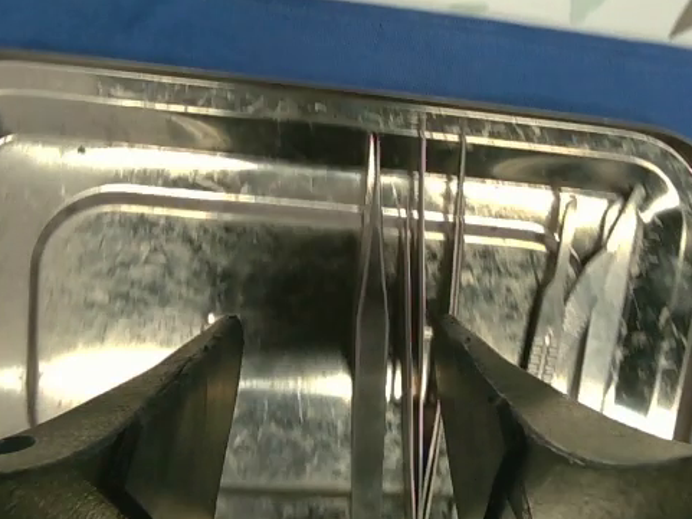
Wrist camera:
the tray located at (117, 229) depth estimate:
17 centimeters
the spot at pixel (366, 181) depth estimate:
17 centimeters
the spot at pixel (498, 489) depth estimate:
8 centimeters
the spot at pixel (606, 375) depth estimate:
18 centimeters
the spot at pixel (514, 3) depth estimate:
17 centimeters
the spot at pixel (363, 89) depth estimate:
16 centimeters
